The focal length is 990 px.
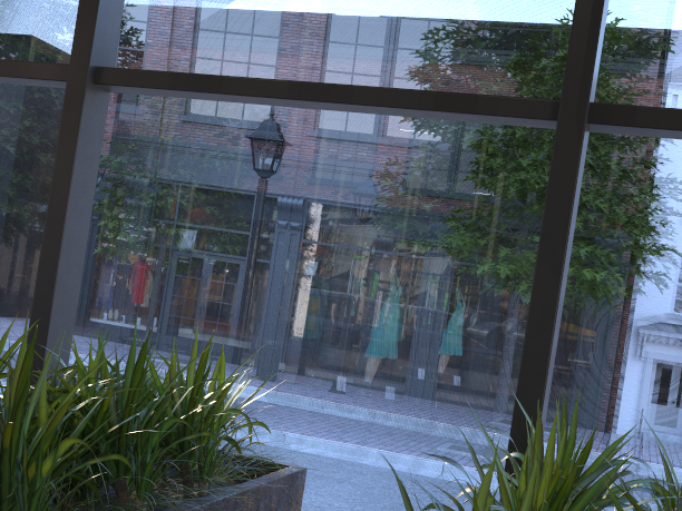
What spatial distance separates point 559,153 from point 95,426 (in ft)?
6.32

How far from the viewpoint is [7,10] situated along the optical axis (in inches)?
180

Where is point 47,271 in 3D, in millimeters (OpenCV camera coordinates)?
(-1259, 66, 4173)

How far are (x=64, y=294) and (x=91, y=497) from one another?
1632mm

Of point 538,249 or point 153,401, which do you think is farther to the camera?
point 538,249

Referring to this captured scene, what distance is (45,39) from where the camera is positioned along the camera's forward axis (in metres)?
4.51

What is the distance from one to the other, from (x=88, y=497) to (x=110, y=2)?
2.53 metres

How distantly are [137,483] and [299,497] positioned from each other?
113cm

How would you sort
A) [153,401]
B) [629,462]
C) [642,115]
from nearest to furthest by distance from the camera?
[153,401]
[629,462]
[642,115]

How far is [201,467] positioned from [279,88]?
1.63m

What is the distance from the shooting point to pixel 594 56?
360 centimetres

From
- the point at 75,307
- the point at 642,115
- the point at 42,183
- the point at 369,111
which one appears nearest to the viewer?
the point at 642,115

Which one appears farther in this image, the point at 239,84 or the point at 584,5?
the point at 239,84

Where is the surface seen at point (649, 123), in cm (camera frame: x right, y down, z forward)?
(108, -47, 357)

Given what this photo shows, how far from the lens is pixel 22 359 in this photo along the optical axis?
223 centimetres

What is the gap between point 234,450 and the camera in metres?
3.55

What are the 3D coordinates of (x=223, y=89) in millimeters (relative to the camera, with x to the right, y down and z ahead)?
(-484, -681, 4060)

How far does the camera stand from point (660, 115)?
356 cm

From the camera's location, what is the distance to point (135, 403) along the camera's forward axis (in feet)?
8.76

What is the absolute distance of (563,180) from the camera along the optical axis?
359 cm

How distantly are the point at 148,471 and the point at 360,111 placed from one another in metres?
1.89

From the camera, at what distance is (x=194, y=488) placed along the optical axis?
301 centimetres

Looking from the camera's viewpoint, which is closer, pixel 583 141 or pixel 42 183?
pixel 583 141
